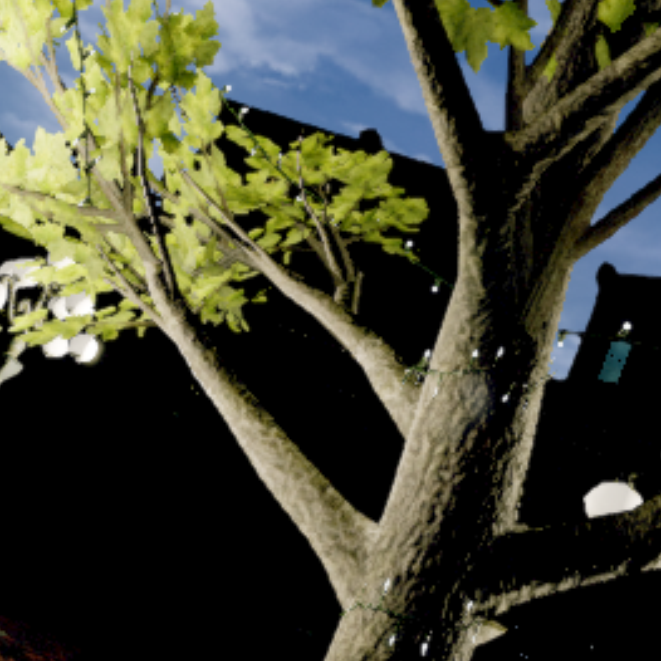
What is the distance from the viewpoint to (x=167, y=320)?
7.52 feet

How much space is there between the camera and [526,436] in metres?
2.03

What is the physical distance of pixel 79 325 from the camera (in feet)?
9.73

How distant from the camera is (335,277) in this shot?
3.02 m

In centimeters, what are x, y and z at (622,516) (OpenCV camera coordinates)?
(61, 40, 179)

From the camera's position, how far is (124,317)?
294cm

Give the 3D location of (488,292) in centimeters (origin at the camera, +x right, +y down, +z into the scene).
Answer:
(36, -9, 191)

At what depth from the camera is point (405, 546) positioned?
6.21ft

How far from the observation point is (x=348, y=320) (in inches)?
106

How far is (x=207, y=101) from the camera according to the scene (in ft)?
9.87

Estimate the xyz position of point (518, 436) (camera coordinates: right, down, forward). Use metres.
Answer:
(0.44, 0.25, 2.00)

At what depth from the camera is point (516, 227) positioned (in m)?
1.97
